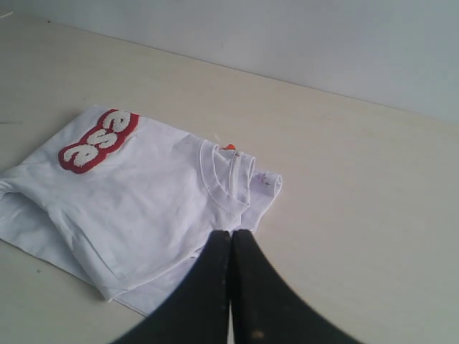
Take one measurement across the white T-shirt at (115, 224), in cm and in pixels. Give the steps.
Physical span ≈ 22.8 cm
Opposite edges: (84, 279), (171, 128)
Span in the image = √((171 - 84)² + (279 - 128)²) = 174 px
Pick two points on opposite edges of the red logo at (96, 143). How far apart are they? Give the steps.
Physical span ≈ 12.2 cm
Opposite edges: (66, 169), (132, 113)
Span in the image = √((132 - 66)² + (169 - 113)²) = 87 px
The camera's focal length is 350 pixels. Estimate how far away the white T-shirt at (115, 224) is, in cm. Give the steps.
Distance = focal length · physical span / span in the image = 350 · 22.8 / 174 = 45.9 cm
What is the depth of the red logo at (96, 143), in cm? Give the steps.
Distance = focal length · physical span / span in the image = 350 · 12.2 / 87 = 49.1 cm
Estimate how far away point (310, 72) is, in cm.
65.3
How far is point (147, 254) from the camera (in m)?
0.388
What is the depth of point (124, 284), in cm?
36.4
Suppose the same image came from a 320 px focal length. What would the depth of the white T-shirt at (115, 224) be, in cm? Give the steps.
Distance = focal length · physical span / span in the image = 320 · 22.8 / 174 = 41.9 cm
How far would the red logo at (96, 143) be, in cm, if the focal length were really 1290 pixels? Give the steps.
Distance = focal length · physical span / span in the image = 1290 · 12.2 / 87 = 180.9 cm
